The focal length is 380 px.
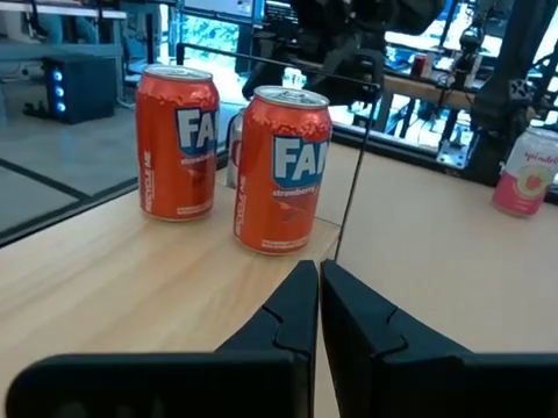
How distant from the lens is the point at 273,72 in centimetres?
44.2

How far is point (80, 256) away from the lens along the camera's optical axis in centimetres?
27.1

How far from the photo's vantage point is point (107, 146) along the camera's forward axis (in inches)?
106.09

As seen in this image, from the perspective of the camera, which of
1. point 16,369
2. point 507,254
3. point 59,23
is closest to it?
point 16,369

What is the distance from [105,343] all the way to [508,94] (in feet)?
2.197

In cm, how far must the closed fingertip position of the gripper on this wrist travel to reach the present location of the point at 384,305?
3.5

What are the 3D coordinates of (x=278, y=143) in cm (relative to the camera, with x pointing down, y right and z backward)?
(-4.5, 0.0, -26.2)

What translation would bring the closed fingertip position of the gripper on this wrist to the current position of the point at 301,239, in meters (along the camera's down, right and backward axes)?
(0.006, 0.008, -0.207)

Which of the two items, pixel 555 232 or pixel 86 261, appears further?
pixel 555 232

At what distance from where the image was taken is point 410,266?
421 millimetres

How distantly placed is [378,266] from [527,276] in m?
0.185

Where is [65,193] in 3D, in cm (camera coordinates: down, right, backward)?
(-8.4, -114.5, -202.0)

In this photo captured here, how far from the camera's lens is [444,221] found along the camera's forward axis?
0.541 metres

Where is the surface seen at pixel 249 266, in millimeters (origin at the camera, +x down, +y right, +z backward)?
(44, -23, -289)

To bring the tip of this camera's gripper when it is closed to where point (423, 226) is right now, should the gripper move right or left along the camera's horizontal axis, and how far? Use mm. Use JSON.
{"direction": "right", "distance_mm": 188}

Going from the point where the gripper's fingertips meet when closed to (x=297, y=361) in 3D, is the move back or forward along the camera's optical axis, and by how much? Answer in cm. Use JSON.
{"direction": "back", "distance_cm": 7.4}

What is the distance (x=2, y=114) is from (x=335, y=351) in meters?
3.427

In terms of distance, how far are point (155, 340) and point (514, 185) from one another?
0.578m

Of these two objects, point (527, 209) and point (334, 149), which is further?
point (334, 149)

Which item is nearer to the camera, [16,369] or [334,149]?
[16,369]

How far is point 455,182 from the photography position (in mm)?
691

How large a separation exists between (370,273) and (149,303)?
0.789 ft

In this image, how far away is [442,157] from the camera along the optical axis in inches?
29.13

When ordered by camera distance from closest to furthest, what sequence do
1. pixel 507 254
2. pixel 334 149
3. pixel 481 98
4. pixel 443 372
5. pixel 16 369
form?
pixel 443 372, pixel 16 369, pixel 507 254, pixel 481 98, pixel 334 149

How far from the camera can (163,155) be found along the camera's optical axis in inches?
11.80

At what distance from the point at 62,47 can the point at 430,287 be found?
3451mm

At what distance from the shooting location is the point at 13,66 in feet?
10.104
